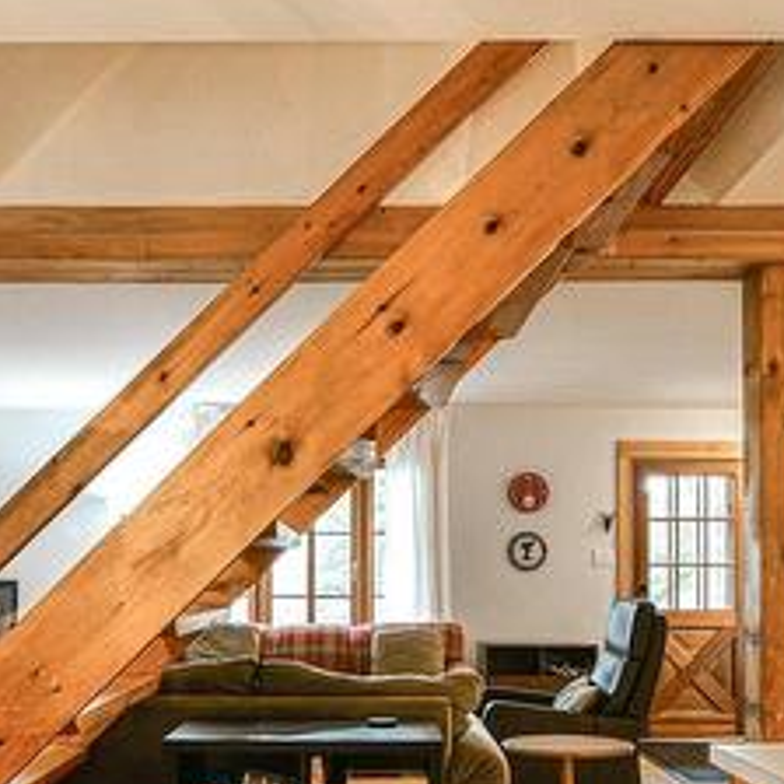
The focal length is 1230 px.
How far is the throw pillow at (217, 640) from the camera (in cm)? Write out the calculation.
Edge pixels: (186, 641), (260, 639)
Real size ≈ 38.4 cm
Size in pixels = √((260 − 186)² + (641 − 639)²) = 74 px
Depth = focal length × real size / size in pixels = 1230 × 38.4 / 74 = 638.3 cm
